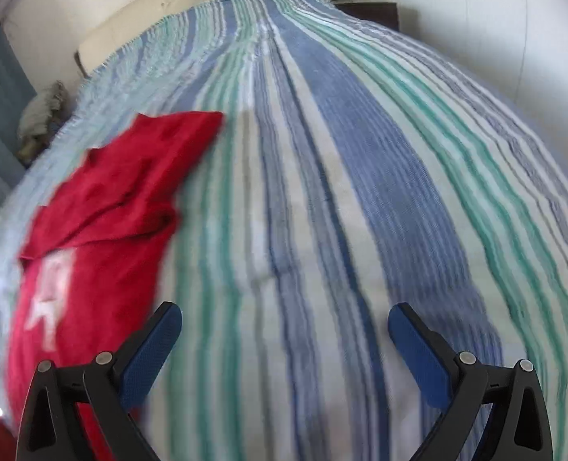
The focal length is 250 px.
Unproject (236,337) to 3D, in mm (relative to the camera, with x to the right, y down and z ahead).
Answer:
(-26, 58, 124)

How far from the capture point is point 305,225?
15.3 cm

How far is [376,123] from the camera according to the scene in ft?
0.586

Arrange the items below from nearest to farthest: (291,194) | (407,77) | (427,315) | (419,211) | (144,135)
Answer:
(427,315), (419,211), (291,194), (407,77), (144,135)

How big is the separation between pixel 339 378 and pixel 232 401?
0.056 m

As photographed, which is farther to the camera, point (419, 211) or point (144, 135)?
point (144, 135)

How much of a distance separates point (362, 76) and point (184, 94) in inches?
11.20

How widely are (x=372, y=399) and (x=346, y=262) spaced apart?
7.3 cm

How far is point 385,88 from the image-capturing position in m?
0.199

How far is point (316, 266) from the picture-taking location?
135 mm

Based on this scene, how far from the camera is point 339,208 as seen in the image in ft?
0.499

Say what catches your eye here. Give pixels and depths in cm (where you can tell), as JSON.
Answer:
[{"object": "garment", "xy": [110, 206], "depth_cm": 21.5}, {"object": "beige headboard", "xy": [182, 8]}]

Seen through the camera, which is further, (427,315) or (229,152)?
(229,152)

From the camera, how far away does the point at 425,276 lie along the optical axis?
11.2cm

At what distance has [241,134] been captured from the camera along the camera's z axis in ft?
0.744

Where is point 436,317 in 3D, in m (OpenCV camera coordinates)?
(0.075, 0.042, 0.100)

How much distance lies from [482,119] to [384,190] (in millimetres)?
133

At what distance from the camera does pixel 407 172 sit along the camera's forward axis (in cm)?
14.9
